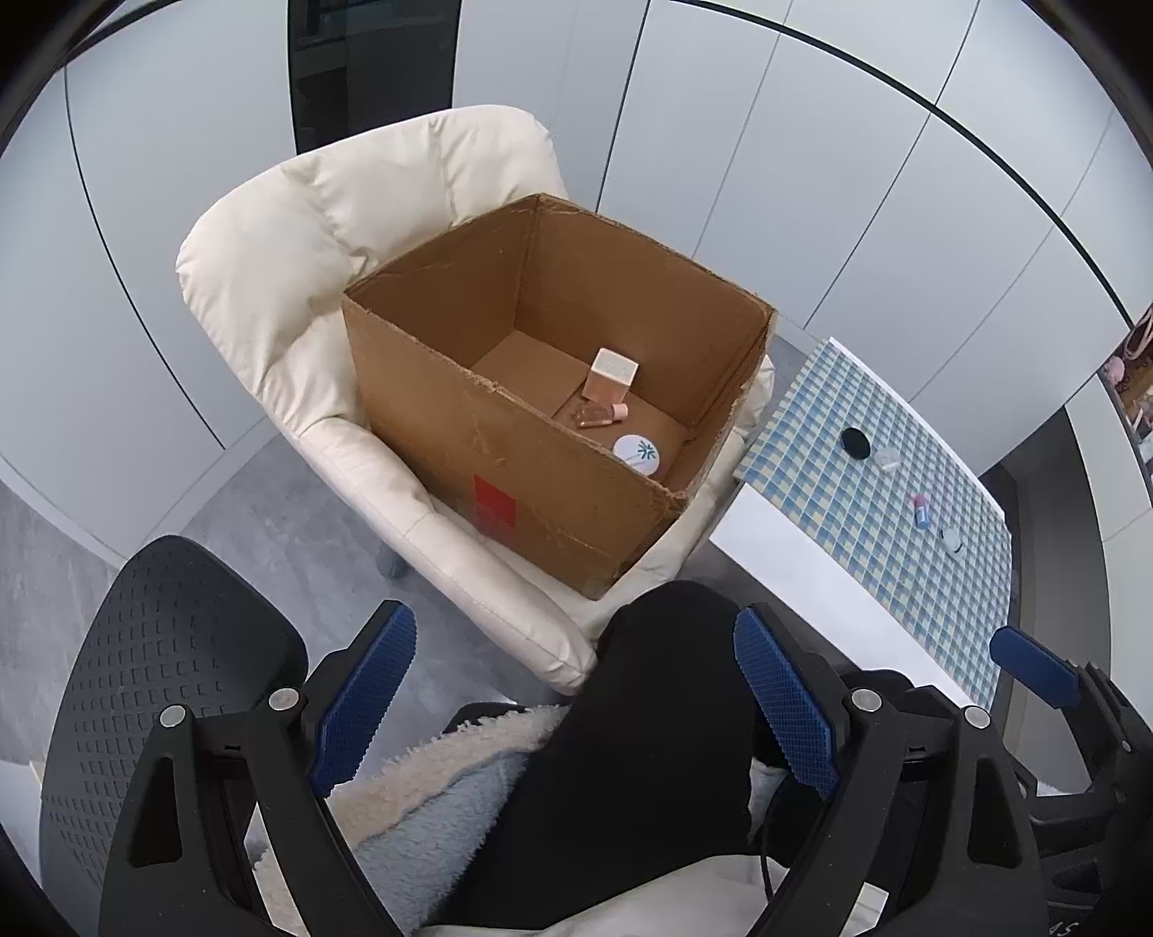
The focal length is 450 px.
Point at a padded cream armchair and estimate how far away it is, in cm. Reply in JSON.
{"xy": [266, 264], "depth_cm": 28.8}
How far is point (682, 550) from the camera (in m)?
0.50
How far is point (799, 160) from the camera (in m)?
0.91
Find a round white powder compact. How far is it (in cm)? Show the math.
Position in the image: (634, 444)
Endpoints: (619, 438), (658, 466)
Span in pixels = √((658 - 619)² + (466 - 438)²) = 48 px
True span ≈ 5.6 cm
Distance from the camera = focal length · true span / span in pixels = 450 · 5.6 / 48 = 52.5 cm
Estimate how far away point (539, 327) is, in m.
0.57
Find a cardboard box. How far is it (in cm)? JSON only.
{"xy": [478, 336], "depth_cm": 51.7}
